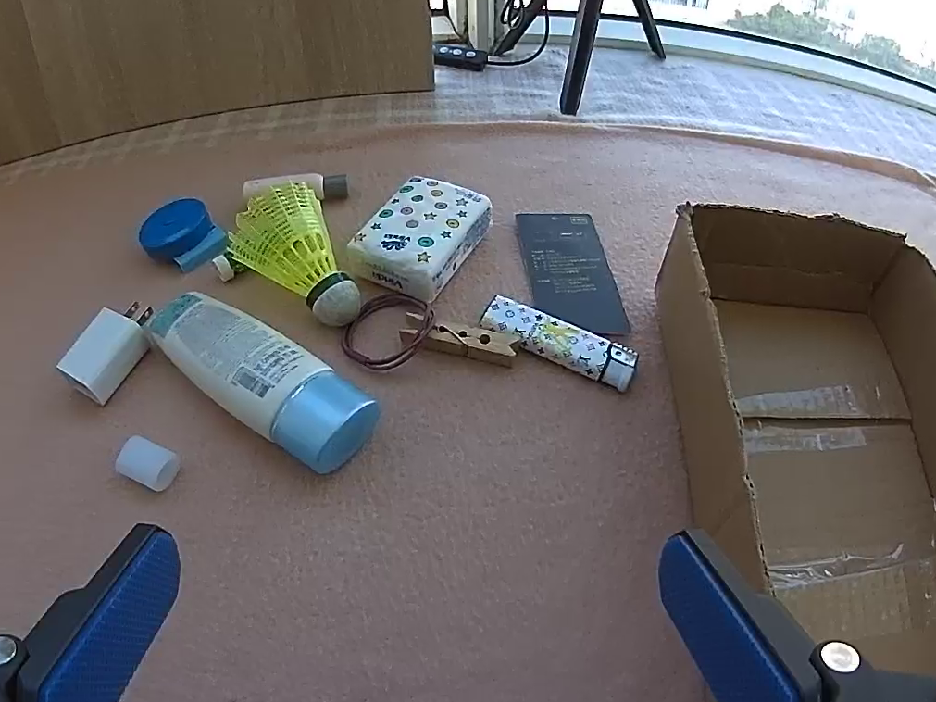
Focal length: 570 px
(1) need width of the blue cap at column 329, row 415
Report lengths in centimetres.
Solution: That'd be about 4 centimetres.
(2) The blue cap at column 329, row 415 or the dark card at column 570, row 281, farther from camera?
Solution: The dark card, I'd say.
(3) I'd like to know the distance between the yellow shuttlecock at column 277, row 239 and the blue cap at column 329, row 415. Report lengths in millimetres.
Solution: I'd say 107 millimetres.
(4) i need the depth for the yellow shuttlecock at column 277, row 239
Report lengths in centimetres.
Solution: 29 centimetres or so.
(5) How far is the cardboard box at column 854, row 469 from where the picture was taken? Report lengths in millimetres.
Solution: Its depth is about 225 millimetres.
